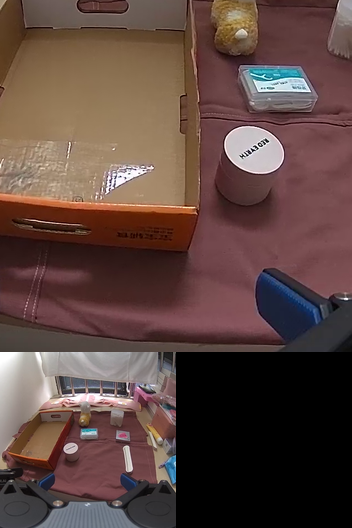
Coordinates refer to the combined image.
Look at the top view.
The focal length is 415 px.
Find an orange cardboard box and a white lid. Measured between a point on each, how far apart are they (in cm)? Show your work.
Orange cardboard box: at (69, 225), depth ≈ 31.3 cm
White lid: at (250, 163), depth ≈ 33.8 cm
Gap across the image ≈ 15.5 cm
Depth gap = 33.8 - 31.3 = 2.5 cm
Straight-line distance = √(gap across the image² + depth gap²) = √(15.5² + 2.5²) = 15.7 cm
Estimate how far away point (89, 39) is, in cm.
52.0
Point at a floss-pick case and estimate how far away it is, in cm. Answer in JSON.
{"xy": [277, 87], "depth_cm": 42.7}
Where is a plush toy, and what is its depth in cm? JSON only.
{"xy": [235, 5], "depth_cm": 47.9}
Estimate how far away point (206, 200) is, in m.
0.373
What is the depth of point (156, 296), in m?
0.318
